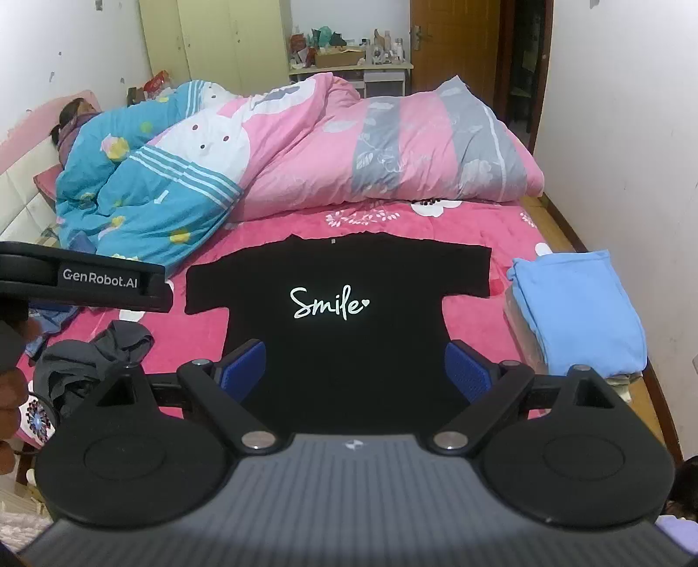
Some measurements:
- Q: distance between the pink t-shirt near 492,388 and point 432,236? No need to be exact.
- No pink t-shirt in this image.
- Let me know whether point 333,83 is farther from the camera than 73 cm. Return a boolean.
- True
- Do you have the black T-shirt in sight? Return a boolean.
- True
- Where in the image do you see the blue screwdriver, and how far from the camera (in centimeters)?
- Blue screwdriver not found.
